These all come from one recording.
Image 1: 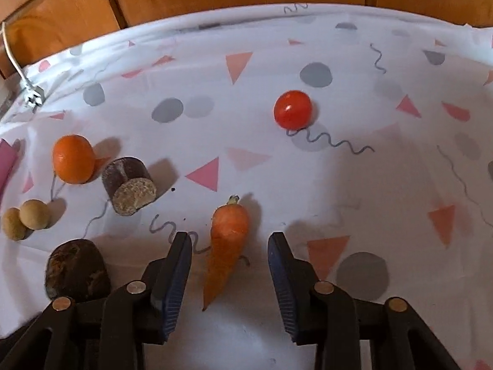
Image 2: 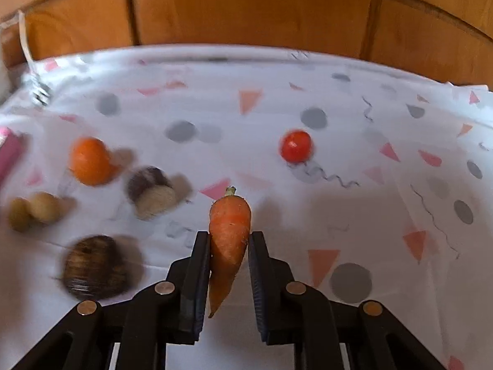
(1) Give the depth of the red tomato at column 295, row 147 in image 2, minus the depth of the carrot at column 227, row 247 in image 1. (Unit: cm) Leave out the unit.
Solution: 8.4
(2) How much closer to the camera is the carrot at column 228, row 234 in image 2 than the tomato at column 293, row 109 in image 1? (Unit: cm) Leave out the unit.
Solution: 6.2
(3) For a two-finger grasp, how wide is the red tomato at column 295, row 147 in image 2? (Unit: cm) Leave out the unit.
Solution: 2.9
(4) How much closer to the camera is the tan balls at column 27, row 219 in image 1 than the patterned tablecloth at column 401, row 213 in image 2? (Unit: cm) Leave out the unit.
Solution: 2.8
